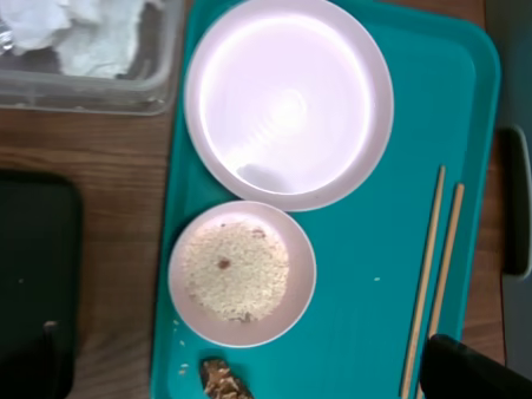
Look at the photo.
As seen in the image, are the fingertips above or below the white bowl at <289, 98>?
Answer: below
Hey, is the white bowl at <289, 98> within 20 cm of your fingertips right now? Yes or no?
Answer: no
